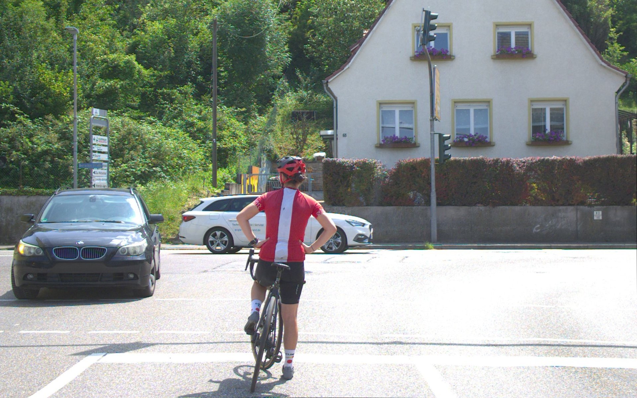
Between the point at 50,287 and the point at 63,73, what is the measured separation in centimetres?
2624

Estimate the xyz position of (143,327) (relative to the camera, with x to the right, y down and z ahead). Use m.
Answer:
(-1.81, 1.38, 11.93)

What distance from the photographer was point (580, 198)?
33084 millimetres

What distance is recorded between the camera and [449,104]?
38792 millimetres

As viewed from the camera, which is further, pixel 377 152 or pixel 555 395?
pixel 377 152

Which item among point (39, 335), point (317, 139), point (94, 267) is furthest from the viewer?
point (317, 139)

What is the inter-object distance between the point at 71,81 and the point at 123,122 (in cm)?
232

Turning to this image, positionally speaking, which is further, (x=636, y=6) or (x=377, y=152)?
(x=636, y=6)

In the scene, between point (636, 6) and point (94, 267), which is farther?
point (636, 6)

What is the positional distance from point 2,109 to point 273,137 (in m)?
17.0

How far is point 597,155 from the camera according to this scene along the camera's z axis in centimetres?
3846

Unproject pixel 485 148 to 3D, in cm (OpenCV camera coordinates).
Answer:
(578, -159, 3875)

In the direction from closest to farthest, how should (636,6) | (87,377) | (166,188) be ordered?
(87,377)
(166,188)
(636,6)

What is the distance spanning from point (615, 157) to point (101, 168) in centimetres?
1531

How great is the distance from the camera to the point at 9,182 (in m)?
37.0

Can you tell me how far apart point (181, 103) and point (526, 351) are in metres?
48.9

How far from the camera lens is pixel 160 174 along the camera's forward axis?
39631 millimetres

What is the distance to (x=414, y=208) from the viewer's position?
3366 cm

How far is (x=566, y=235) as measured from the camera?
33.1 metres

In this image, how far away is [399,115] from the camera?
3955 cm

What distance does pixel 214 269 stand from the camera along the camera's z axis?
20.3 metres

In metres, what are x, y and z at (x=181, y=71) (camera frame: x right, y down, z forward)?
(-6.73, -6.13, 56.58)

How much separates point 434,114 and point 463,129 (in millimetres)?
1116
